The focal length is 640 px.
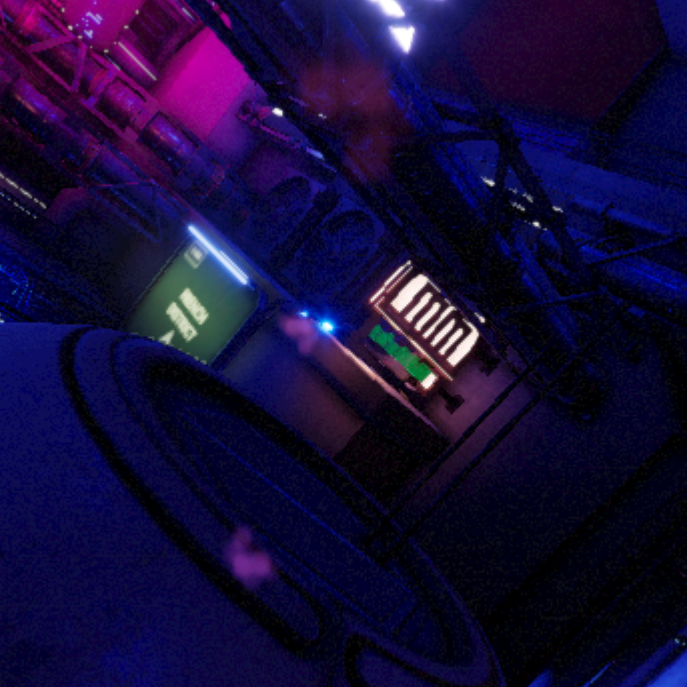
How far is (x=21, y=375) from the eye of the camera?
11.1 ft

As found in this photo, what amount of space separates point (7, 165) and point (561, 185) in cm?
2949

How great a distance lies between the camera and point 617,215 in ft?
57.1

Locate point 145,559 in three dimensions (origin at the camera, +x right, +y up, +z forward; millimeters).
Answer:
(-870, -949, 2623)

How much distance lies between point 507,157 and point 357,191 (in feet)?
9.78

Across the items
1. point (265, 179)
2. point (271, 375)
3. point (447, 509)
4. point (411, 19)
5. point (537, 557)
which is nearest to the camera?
point (411, 19)

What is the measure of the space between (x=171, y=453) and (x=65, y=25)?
3759cm

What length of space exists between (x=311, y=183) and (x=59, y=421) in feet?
88.8

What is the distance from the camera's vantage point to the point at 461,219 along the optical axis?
1217 cm

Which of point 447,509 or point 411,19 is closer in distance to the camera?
point 411,19

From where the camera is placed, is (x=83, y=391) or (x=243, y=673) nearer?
(x=243, y=673)

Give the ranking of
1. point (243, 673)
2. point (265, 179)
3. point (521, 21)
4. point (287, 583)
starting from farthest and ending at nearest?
point (521, 21) → point (265, 179) → point (287, 583) → point (243, 673)

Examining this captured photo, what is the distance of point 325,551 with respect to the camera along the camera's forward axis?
427cm

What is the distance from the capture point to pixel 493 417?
61.6 ft

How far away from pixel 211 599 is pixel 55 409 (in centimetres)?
131

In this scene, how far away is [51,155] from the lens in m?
25.9

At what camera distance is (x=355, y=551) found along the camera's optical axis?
15.8 feet

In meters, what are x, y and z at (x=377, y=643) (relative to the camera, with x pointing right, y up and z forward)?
(0.17, -1.54, 3.13)

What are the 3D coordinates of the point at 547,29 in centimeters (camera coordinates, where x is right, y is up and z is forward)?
(998, 1545, 3605)

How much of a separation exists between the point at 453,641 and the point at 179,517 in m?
2.76

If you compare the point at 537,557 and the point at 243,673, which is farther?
the point at 537,557

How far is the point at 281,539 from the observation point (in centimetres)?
383

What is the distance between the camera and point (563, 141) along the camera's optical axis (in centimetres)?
3032
